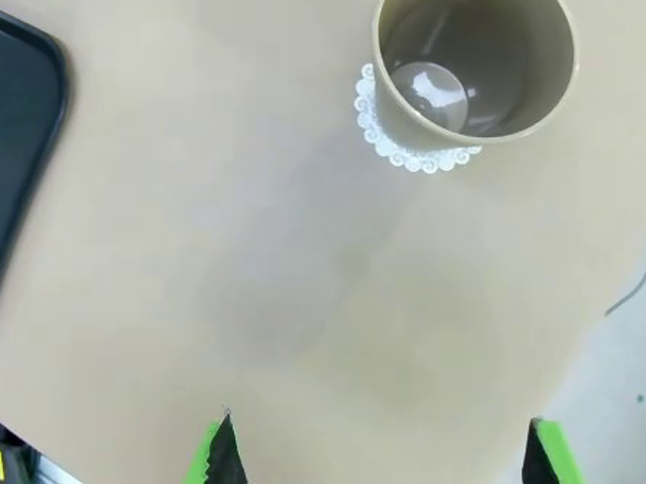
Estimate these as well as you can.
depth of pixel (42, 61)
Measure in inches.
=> 14.0
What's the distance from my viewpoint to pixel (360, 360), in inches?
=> 14.6
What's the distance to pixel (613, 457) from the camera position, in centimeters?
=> 129.0
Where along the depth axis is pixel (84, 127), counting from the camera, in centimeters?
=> 36.4
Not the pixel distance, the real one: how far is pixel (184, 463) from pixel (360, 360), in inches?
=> 6.5
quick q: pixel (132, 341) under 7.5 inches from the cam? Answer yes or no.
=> no
